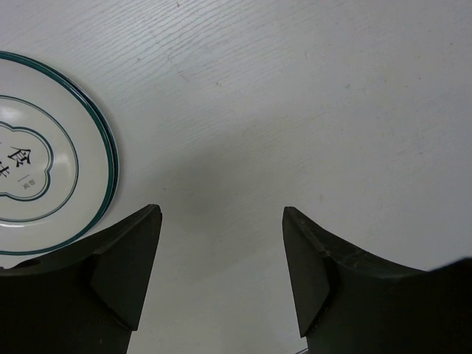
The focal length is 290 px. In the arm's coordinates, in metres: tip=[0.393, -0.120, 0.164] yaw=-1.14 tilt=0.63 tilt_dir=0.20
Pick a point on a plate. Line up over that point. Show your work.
Plate: at (60, 175)
Where the gripper would land: (202, 156)
Error right in the picture ≈ -0.135 m
Error up in the picture ≈ -0.013 m
Picture right, in the arm's axes = (cos(yaw), sin(yaw)) = (cos(-1.14), sin(-1.14)) = (0.418, -0.909)
Picture up, in the arm's axes = (-sin(yaw), cos(yaw)) = (0.909, 0.418)
Move = error right × picture right + error up × picture up = -0.135 × (0.418, -0.909) + (-0.013) × (0.909, 0.418) = (-0.068, 0.117) m
Goal = tip + move = (0.393, -0.120) + (-0.068, 0.117) = (0.325, -0.003) m
Length of the move = √((-0.068)² + 0.117²) = 0.135 m
Lined up before moving (within 0.02 m)? 0.135 ≥ 0.02, so no
